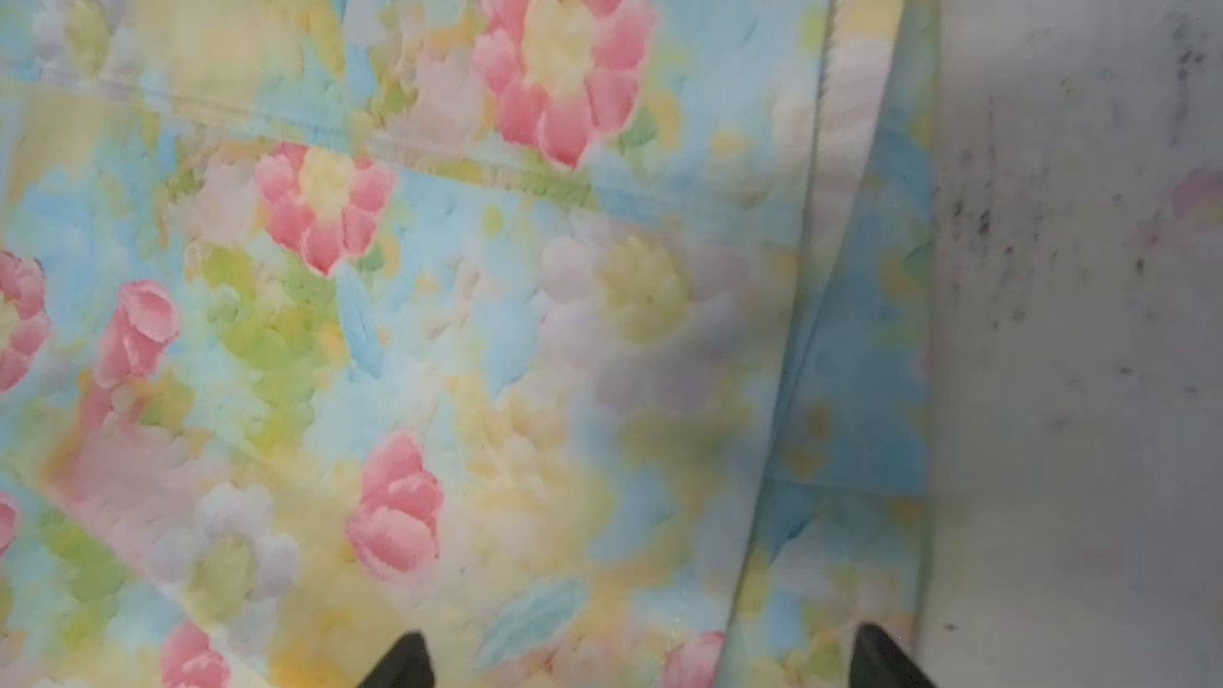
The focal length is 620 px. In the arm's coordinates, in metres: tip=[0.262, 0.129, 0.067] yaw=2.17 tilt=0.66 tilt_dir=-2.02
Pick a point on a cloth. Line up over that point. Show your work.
Cloth: pixel (334, 217)
Going straight down, the gripper lands at: (706, 560)
Offset right in the picture ≈ -0.096 m
Offset up in the picture ≈ 0.080 m
Picture right, in the arm's axes = (cos(yaw), sin(yaw)) = (cos(2.17), sin(2.17)) = (-0.564, 0.826)
Picture up, in the arm's axes = (-sin(yaw), cos(yaw)) = (-0.826, -0.564)
Move = offset right * picture right + offset up * picture up = -0.096 * (-0.564, 0.826) + 0.080 * (-0.826, -0.564) = (-0.012, -0.124) m
New position = tip + move = (0.262, 0.129) + (-0.012, -0.124) = (0.250, 0.005) m
Distance to move = sqrt((-0.012)^2 + (-0.124)^2) = 0.125 m
Lined up before moving (within 0.02 m)? 0.125 >= 0.02, so no
